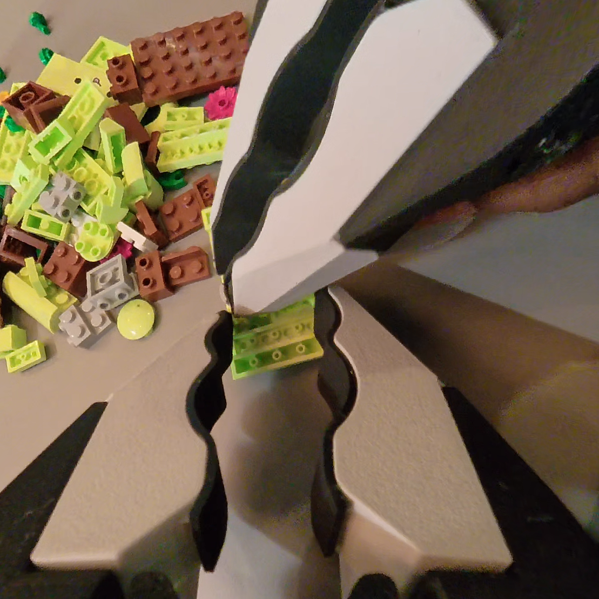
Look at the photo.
The depth of the point at (x=497, y=277) is 14.2 cm.
The depth of the point at (x=140, y=462) is 7.4 cm.
From the viewpoint of this photo, the point at (x=54, y=77) is 18.8 cm away.
